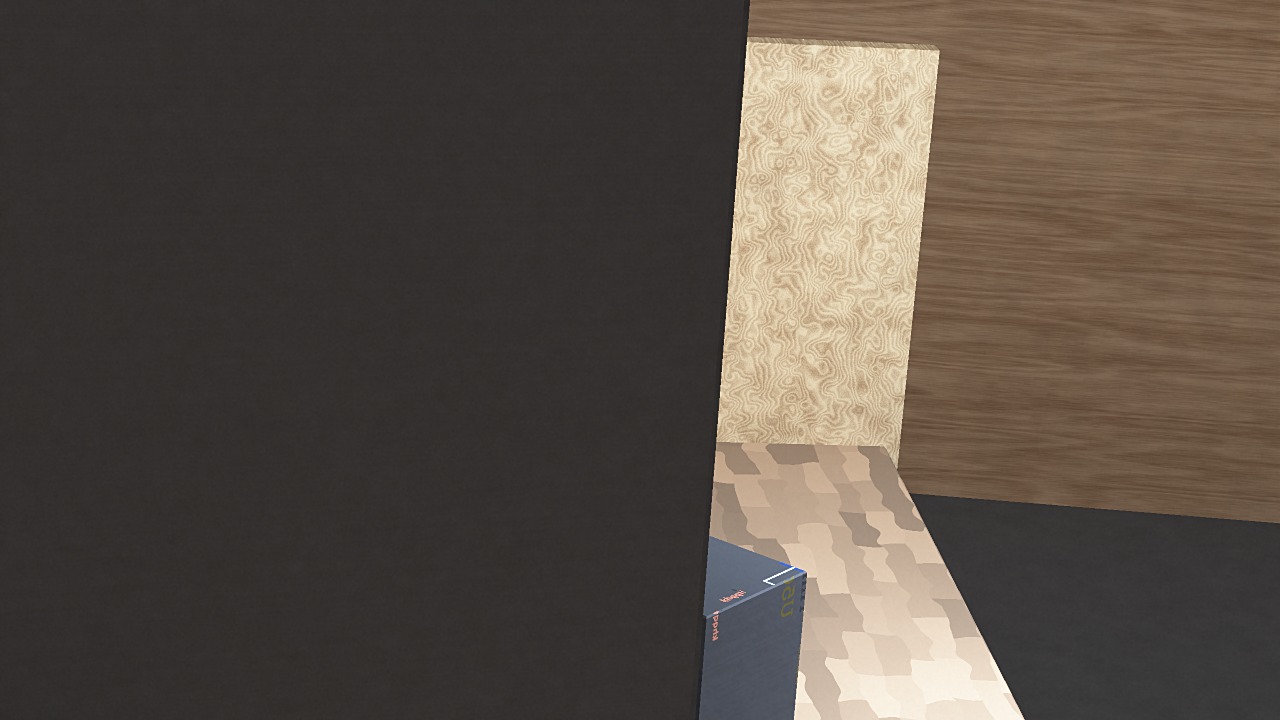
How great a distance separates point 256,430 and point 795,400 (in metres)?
1.068

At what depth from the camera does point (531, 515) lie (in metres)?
0.886

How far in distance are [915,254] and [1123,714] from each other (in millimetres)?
1722

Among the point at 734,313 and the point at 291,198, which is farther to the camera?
the point at 734,313

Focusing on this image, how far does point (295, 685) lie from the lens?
879 millimetres

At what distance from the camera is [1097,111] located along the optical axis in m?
3.936

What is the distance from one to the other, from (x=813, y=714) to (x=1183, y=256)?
267.5 cm

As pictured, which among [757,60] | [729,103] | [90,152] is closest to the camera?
[90,152]

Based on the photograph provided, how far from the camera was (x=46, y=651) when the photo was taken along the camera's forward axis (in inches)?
33.35

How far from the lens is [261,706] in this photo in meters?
0.878

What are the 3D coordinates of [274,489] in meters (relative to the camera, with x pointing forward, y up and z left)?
(0.853, -0.044, 0.124)

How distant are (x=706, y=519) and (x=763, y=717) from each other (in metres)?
0.238

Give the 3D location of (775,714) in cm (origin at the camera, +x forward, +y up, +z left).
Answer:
(113.2, -16.0, -6.1)

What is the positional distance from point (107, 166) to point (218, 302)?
0.059 m

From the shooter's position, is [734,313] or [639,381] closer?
[639,381]

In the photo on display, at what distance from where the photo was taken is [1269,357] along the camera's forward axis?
404.4 centimetres

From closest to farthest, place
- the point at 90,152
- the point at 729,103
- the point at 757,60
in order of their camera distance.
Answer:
the point at 90,152, the point at 729,103, the point at 757,60

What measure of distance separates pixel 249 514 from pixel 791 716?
1.214 feet

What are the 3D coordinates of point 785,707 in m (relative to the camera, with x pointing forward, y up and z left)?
(1.137, -0.158, -0.066)

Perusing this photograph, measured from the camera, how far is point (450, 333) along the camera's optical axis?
854 millimetres

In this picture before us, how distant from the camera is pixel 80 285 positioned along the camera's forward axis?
0.810 m

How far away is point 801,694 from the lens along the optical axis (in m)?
1.489

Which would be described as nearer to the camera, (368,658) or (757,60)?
(368,658)
